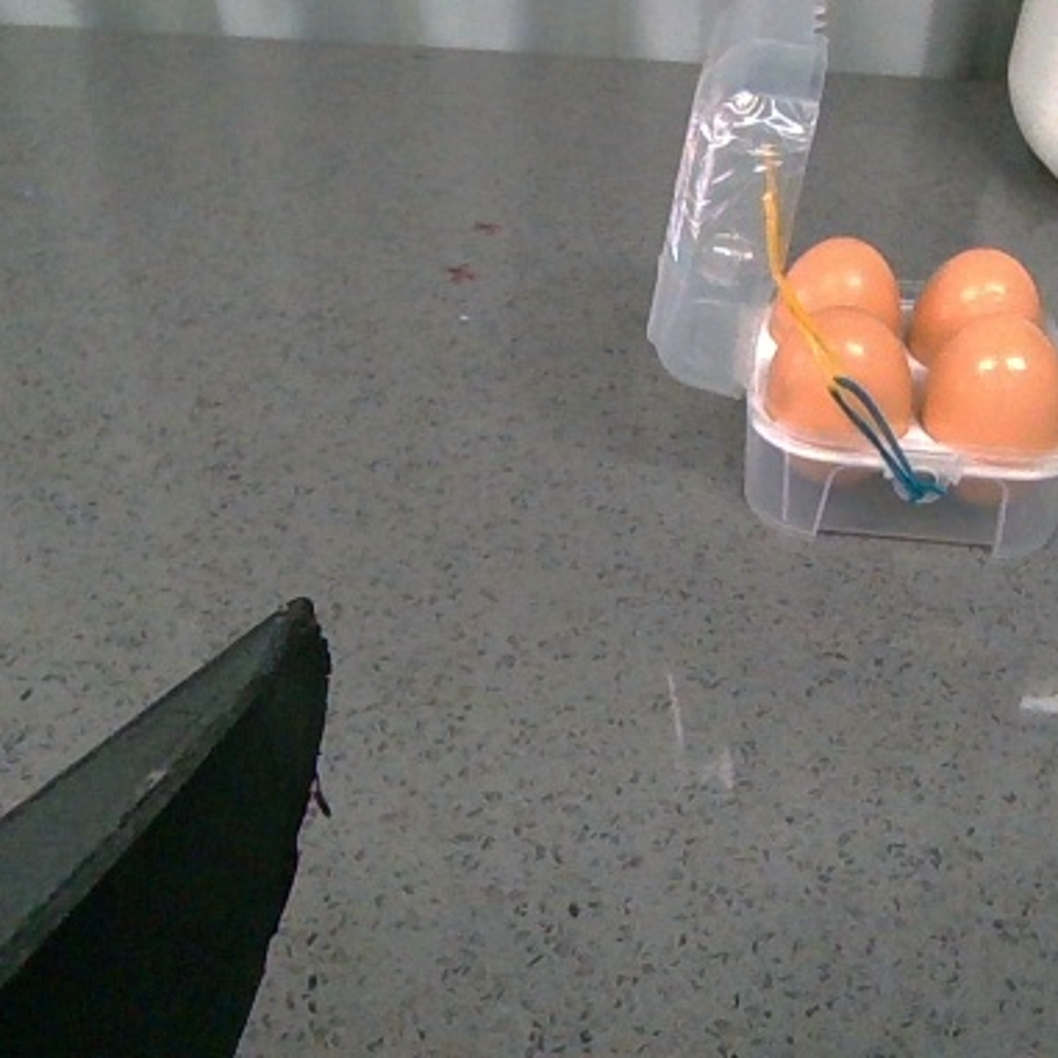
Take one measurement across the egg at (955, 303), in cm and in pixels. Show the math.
Real size ~ 3.8 cm
Opposite edges: (911, 321), (1027, 275)
Size in the image = sqrt((1027 - 911)**2 + (321 - 275)**2) = 125 px
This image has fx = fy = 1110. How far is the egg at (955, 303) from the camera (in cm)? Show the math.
Distance from the camera = focal length * real size / size in the image = 1110 * 3.8 / 125 = 33.7 cm
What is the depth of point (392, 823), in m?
0.234
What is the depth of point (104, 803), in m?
0.072
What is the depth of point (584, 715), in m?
0.262
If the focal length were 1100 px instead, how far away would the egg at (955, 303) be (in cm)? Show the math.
Distance from the camera = focal length * real size / size in the image = 1100 * 3.8 / 125 = 33.4 cm
